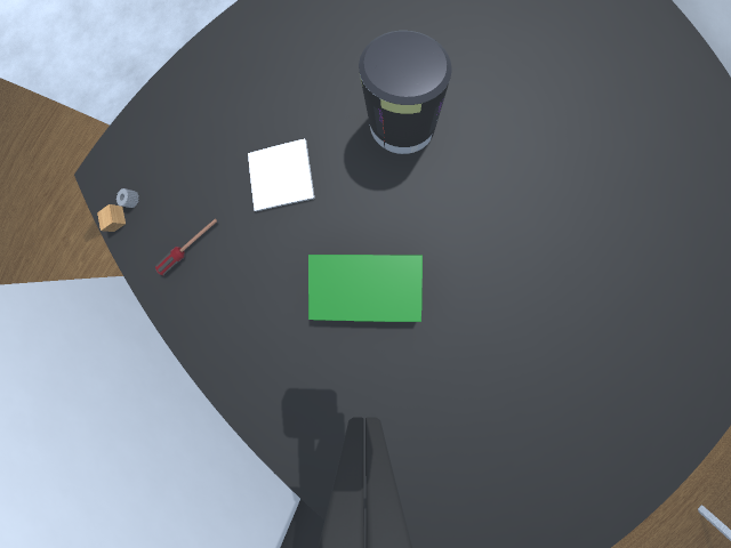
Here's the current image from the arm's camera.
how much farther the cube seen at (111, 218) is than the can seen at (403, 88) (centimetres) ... 13
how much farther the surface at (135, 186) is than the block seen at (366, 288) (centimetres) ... 5
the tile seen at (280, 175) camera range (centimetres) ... 33
